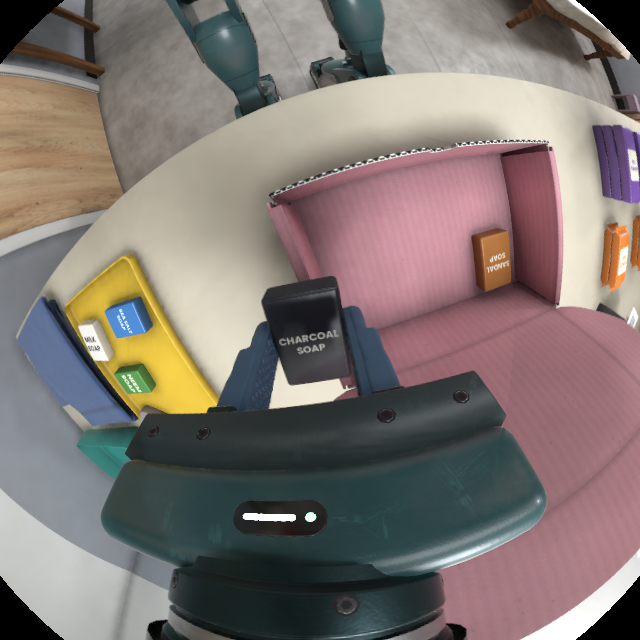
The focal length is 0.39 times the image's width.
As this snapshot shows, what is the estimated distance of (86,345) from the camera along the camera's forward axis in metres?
0.25

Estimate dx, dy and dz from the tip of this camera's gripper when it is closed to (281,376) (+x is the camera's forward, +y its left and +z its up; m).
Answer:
(0.147, 0.042, -0.066)

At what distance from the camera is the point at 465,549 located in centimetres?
2.4

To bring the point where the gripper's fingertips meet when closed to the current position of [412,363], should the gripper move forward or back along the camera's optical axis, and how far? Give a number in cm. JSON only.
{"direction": "forward", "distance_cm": 5.3}

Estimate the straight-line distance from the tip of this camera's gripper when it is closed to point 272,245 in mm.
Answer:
113

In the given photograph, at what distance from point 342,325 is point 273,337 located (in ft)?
0.13

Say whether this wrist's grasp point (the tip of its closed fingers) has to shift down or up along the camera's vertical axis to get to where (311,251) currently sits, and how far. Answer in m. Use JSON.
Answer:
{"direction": "up", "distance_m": 0.066}

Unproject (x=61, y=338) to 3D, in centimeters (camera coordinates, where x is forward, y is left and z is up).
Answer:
(23.8, 41.3, -3.0)

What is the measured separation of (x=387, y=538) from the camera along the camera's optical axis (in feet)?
0.10

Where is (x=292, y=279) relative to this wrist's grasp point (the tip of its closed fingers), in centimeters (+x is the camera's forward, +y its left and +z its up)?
(9.0, 2.1, 4.5)

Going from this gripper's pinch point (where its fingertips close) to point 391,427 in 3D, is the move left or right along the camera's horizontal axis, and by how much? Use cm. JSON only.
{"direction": "right", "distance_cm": 2.3}

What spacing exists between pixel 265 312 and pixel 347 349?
0.05 meters

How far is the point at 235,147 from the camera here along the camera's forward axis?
179mm

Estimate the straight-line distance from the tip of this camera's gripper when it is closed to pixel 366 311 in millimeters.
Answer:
119

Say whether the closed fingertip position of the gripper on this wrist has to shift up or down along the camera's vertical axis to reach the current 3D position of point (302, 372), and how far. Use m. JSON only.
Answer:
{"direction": "down", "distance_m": 0.027}

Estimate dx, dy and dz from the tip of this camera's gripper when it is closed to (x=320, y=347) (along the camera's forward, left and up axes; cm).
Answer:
(-1.3, -0.6, -1.1)

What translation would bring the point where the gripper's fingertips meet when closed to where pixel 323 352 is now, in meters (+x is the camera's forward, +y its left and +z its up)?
(-0.011, -0.008, -0.014)

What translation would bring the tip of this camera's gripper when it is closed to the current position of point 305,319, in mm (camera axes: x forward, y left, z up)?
(-21, 2, 5)

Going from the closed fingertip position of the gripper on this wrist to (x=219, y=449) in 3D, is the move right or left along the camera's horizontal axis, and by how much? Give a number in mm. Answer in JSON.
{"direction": "left", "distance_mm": 20}

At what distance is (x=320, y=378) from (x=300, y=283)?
0.06 m
